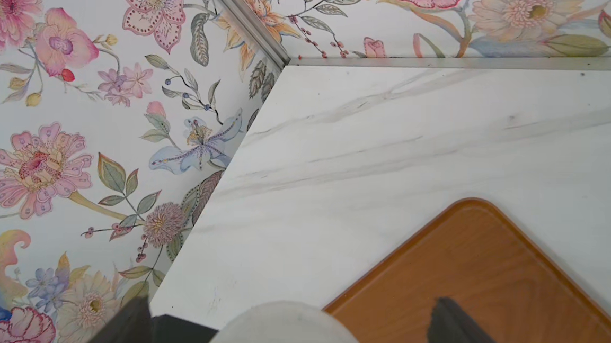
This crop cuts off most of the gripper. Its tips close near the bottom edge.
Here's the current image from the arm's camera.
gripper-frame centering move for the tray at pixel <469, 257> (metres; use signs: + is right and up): [0.203, -0.224]
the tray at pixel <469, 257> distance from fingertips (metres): 0.386
